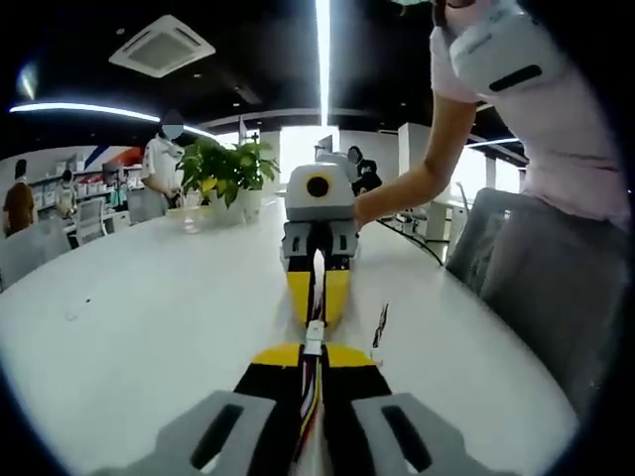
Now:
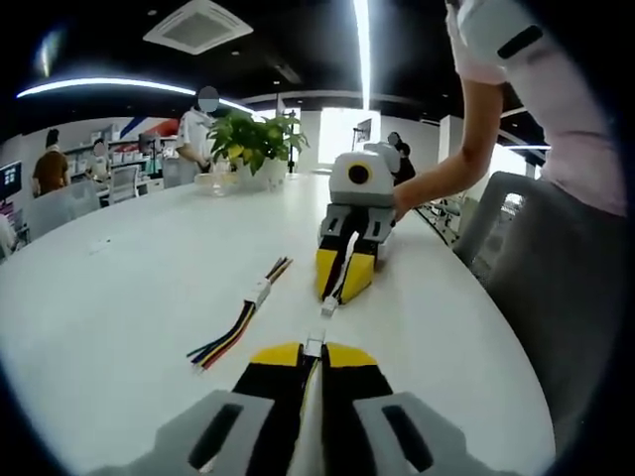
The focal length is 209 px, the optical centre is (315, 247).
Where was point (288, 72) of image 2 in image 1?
[247, 93]
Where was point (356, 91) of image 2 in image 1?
[315, 108]
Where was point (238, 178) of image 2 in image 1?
[212, 212]
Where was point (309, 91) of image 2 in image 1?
[268, 111]
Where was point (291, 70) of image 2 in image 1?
[250, 91]
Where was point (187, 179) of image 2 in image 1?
[154, 212]
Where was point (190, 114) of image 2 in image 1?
[155, 142]
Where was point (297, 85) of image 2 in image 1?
[256, 106]
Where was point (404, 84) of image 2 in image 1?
[362, 97]
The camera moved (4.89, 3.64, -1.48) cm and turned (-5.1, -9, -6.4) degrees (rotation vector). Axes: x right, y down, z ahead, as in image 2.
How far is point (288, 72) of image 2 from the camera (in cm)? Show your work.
Match in image 1: (247, 93)
Lens distortion: too large to triangulate
Depth ≈ 324.6 cm
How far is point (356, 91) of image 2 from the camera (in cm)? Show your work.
Match in image 1: (315, 108)
Lens distortion: too large to triangulate
Depth ≈ 373.4 cm
